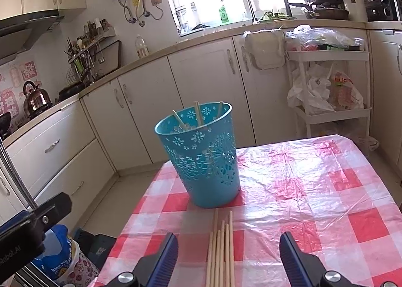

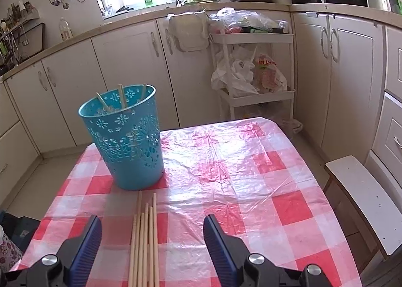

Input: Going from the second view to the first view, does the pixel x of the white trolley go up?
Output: yes
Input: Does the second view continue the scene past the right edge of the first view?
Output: yes
